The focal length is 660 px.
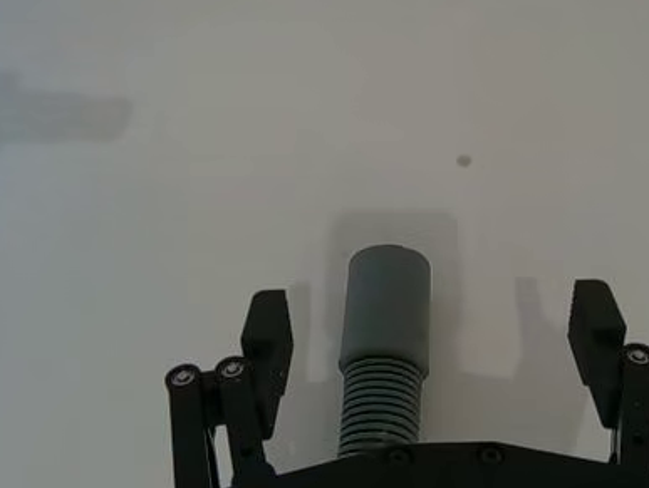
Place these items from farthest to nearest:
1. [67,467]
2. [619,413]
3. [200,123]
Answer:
[200,123] > [67,467] > [619,413]

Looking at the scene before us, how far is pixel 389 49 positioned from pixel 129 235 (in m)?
0.138

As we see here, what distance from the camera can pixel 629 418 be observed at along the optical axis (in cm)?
13.3

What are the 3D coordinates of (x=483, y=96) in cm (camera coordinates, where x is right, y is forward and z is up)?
(6.7, 27.1, 6.3)

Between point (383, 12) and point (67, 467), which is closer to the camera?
point (67, 467)

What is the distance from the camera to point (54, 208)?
274 mm

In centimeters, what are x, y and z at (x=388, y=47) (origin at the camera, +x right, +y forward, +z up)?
(2.9, 29.6, 9.0)

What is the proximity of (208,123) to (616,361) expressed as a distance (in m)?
0.200

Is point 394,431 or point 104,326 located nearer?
point 394,431

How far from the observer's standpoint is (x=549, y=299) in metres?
0.222

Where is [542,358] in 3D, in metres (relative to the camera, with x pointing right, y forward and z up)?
(0.072, 0.213, -0.038)

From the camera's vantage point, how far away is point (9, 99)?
12.29 inches

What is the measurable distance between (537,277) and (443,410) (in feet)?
0.189

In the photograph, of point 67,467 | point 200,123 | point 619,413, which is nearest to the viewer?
point 619,413

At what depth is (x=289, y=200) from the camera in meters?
0.263

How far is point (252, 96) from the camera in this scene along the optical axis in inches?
11.58

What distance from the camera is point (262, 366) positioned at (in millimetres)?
161

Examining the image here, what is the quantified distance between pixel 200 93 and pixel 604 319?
208mm

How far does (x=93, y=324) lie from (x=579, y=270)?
0.174 metres

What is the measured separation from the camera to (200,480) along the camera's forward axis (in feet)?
0.438

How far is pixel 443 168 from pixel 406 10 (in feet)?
0.311

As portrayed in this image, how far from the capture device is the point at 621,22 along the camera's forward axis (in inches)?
11.08
